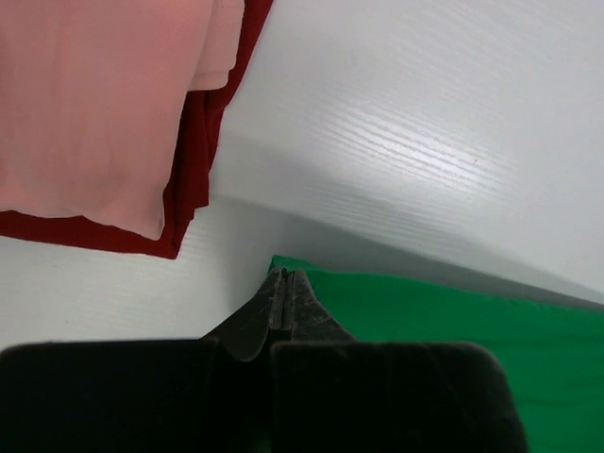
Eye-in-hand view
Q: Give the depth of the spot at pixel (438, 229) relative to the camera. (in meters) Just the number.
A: 0.251
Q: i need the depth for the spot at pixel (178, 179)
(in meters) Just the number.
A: 0.192
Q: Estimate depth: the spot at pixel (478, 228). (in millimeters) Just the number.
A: 257
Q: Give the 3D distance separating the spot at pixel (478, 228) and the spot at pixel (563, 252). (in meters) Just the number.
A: 0.080
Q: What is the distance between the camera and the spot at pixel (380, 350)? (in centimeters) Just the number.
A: 3.4
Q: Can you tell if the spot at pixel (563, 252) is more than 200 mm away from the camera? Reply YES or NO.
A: YES.
